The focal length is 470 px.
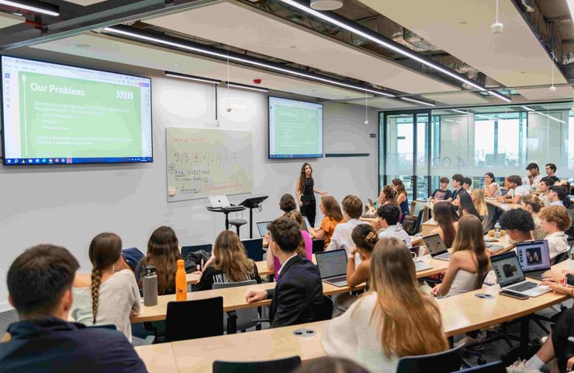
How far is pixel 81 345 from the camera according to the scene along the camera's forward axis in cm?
152

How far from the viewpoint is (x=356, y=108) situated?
12.8 metres

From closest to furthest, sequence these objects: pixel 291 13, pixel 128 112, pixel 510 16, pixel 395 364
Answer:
pixel 395 364 < pixel 510 16 < pixel 291 13 < pixel 128 112

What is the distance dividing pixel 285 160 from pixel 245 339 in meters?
7.81

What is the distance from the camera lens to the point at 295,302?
2.87m

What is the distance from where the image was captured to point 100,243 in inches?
112

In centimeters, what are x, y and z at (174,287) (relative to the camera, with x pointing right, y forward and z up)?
(-91, 378, -81)

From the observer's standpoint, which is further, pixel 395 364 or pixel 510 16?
pixel 510 16

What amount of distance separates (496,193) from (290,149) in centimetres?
457

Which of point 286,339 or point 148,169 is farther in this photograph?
point 148,169

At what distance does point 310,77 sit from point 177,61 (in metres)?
2.39

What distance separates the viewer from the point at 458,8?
13.9 ft

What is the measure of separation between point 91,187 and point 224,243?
3592 mm

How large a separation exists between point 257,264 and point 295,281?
2060mm

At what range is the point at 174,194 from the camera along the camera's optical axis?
7781 millimetres

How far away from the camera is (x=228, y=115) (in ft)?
29.0

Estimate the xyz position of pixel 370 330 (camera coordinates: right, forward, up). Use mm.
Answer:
(380, 2135, -656)

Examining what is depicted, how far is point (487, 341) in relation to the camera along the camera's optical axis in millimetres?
4062

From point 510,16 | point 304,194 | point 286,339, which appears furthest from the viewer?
point 304,194

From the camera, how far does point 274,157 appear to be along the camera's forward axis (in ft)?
32.3

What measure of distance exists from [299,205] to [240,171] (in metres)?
1.63

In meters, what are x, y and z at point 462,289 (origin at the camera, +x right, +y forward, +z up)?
(1.43, 3.80, -0.84)

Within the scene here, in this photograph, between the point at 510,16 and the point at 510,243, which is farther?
the point at 510,243
